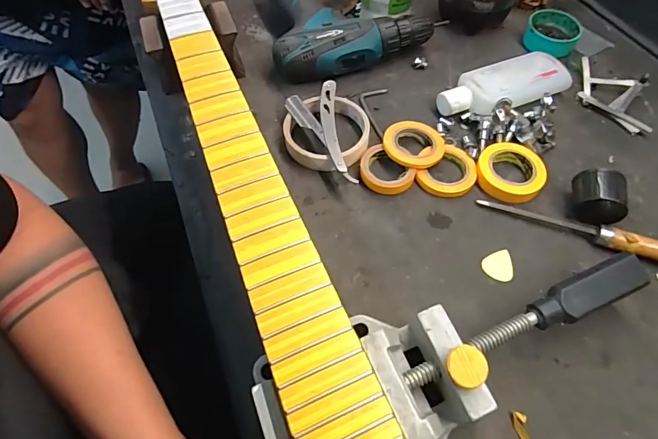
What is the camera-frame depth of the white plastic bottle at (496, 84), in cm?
45.4
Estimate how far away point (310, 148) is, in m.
0.41
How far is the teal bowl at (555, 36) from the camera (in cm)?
51.0
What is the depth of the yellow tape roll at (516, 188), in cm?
39.3
